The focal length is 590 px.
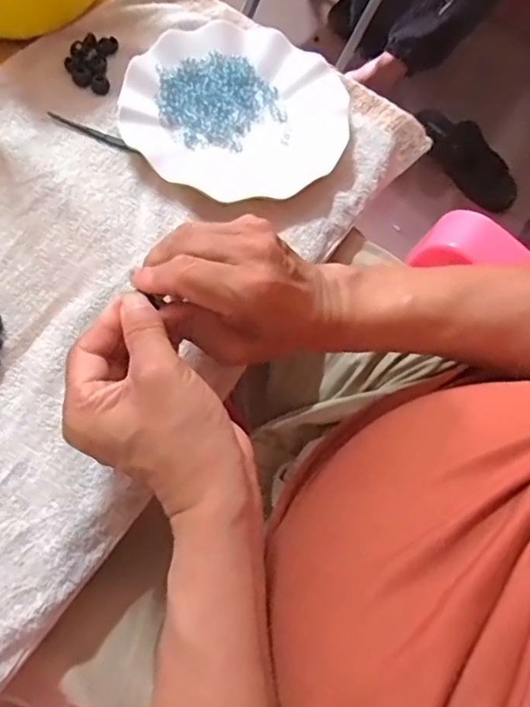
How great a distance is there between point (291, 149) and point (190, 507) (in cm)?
30.8

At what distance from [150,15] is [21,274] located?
0.286 metres

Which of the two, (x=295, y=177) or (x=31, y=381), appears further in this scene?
(x=295, y=177)

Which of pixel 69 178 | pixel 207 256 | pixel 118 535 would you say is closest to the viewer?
pixel 207 256

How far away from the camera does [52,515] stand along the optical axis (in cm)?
34.6

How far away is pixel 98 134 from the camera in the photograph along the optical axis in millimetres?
447

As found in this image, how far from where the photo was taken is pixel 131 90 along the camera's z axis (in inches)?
17.47

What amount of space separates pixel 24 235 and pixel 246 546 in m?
0.270

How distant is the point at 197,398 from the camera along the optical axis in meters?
0.297

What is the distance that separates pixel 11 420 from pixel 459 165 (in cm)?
105.9

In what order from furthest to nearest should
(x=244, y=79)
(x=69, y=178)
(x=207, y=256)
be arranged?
(x=244, y=79)
(x=69, y=178)
(x=207, y=256)

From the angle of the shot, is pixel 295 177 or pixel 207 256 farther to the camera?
pixel 295 177

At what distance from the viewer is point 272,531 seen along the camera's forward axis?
0.382m

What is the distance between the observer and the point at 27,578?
335 millimetres

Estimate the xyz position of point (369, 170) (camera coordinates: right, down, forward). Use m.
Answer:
(0.085, -0.153, 0.478)

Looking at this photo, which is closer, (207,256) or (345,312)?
(207,256)

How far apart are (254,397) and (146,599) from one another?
0.625ft

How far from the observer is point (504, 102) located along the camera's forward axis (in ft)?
4.446

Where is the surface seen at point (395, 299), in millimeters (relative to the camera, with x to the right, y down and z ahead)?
(82, -37, 379)

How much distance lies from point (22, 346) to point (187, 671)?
0.721 ft

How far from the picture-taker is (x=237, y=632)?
0.929ft

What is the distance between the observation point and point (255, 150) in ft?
1.528

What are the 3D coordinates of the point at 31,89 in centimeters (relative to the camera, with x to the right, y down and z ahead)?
(-19.3, -21.8, 44.7)
